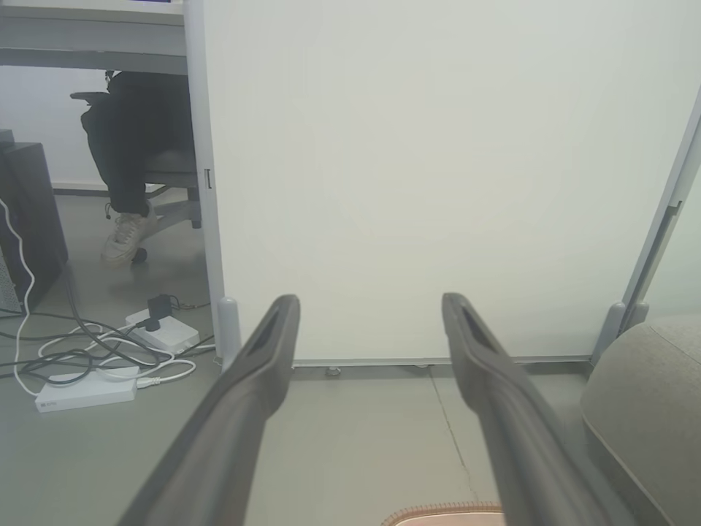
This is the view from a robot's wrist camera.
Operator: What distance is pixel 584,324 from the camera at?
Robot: 34.7 in
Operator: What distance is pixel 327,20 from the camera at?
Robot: 22.1 in
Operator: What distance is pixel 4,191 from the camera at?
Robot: 40.3 in
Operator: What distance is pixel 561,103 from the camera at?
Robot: 25.3 in
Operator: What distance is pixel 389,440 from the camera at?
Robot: 28.9 in
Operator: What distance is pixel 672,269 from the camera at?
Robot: 32.7 in
